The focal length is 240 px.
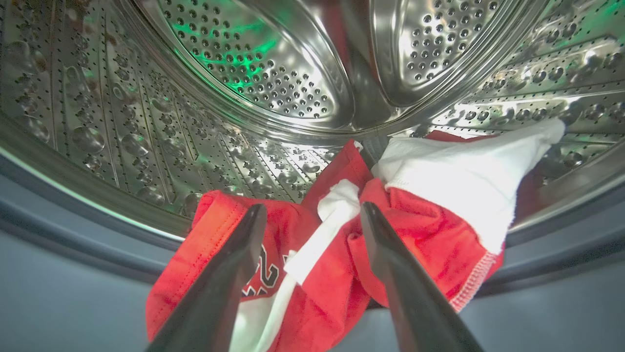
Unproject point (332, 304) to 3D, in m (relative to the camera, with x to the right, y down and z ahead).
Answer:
(0.011, 0.068, 0.119)

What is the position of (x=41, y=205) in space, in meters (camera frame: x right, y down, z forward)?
(-0.142, 0.019, 0.119)

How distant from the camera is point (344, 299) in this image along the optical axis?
121 millimetres

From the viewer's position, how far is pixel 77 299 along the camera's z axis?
11.6 cm

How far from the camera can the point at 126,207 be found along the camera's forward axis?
156 mm

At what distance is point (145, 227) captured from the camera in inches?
6.00

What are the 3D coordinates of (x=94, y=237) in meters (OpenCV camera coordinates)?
(-0.125, 0.040, 0.134)

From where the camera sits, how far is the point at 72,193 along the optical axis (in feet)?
0.440

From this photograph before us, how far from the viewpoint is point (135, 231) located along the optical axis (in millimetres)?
150

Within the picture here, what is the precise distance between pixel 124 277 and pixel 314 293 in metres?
0.112

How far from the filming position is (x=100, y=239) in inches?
5.37

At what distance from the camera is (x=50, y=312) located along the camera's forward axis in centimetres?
10.5

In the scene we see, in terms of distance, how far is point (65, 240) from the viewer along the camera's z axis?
4.85 inches
